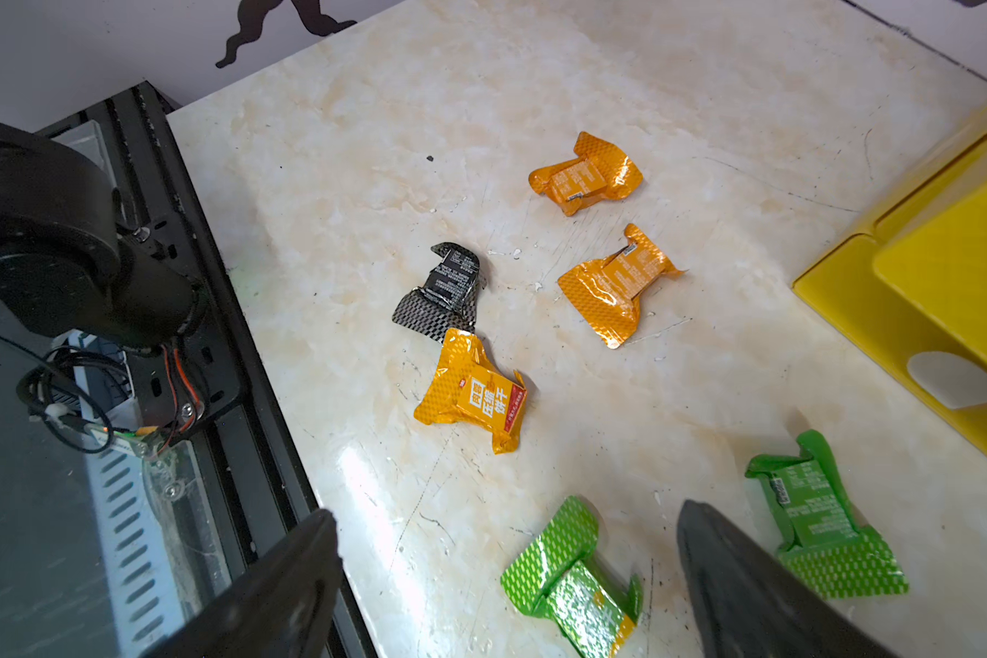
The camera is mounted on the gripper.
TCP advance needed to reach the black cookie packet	20.0 cm
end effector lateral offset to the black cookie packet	left by 6.0 cm
